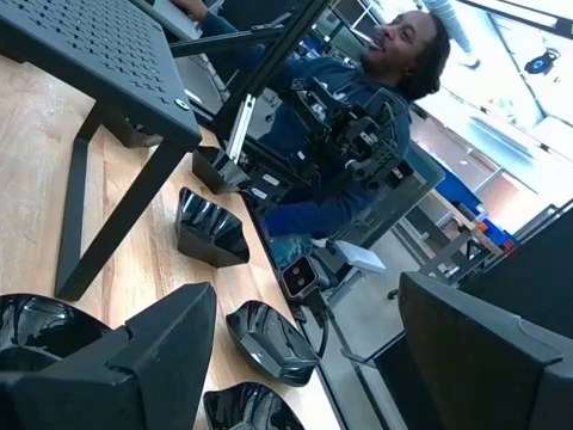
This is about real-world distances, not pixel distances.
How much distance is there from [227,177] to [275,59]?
30.1cm

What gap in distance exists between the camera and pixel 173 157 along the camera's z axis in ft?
0.694

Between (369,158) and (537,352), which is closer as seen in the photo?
(537,352)

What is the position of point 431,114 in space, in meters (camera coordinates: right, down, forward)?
(1.483, -1.034, 4.037)

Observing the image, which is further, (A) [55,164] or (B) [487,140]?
(B) [487,140]

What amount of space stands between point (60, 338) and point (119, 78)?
0.151 meters

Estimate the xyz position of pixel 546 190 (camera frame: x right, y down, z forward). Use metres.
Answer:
(2.189, -0.206, 3.346)

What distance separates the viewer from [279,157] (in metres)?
0.967

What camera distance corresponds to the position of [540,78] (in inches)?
138.59

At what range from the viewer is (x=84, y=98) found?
1.627 ft

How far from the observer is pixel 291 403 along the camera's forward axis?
1.145 feet

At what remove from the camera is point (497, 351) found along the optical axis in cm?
6.8

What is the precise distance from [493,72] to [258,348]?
4.174 meters

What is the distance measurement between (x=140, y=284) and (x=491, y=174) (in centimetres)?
380.7

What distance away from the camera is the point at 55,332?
0.216m

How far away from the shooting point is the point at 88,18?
0.228 metres

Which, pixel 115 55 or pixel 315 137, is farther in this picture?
pixel 315 137
